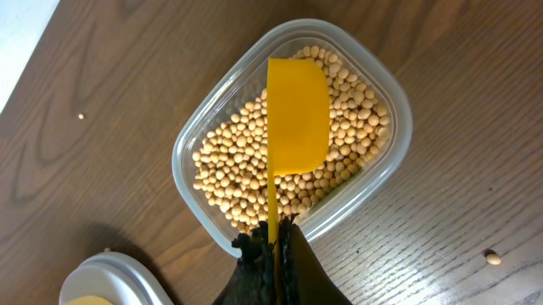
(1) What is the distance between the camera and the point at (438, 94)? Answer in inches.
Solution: I'd estimate 8.2 inches.
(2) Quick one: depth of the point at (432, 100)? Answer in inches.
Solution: It's about 8.3 inches away.
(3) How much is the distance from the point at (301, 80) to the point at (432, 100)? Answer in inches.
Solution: Best guess: 5.4 inches.
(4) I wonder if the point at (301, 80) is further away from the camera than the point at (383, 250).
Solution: Nope.
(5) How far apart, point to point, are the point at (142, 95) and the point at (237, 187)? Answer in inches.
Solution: It's about 7.1 inches.
